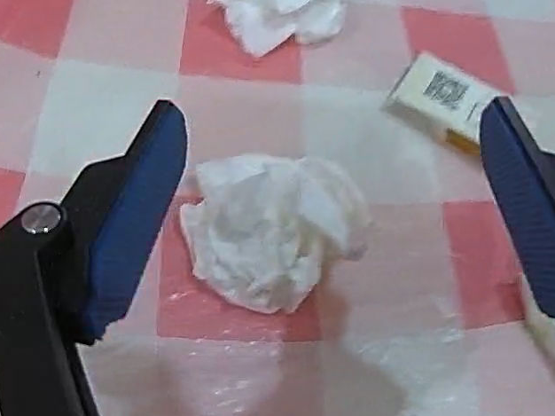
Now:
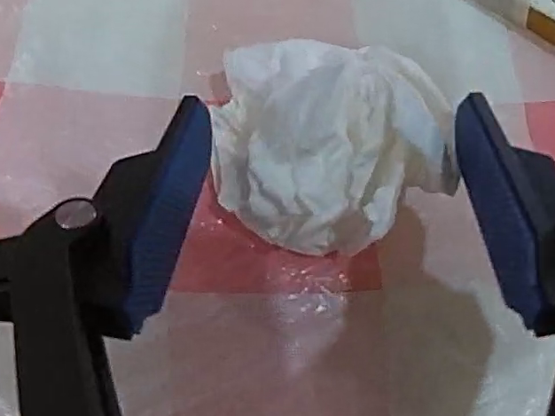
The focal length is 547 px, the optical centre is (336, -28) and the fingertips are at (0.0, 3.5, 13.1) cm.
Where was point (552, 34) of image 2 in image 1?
[468, 147]
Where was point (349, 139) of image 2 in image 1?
[278, 223]
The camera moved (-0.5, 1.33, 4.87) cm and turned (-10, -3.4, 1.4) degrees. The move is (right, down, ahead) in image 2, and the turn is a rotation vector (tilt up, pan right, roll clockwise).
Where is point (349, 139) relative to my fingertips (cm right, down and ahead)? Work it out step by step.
Match in image 1: (278, 223)
Lens distortion: too large to triangulate
Estimated depth ≈ 11.2 cm
Right of the camera = (x - centre x) · depth / focal length = (349 - 336) · 11.2 / 547 = 0.3 cm
Down from the camera = (y - centre y) · depth / focal length = (139 - (-28)) · 11.2 / 547 = 3.4 cm
Offset = (right, down, depth) - fingertips = (0.3, 3.4, 11.2) - (0.0, 3.5, 13.1) = (0.3, -0.1, -1.9) cm
Between the fingers? yes
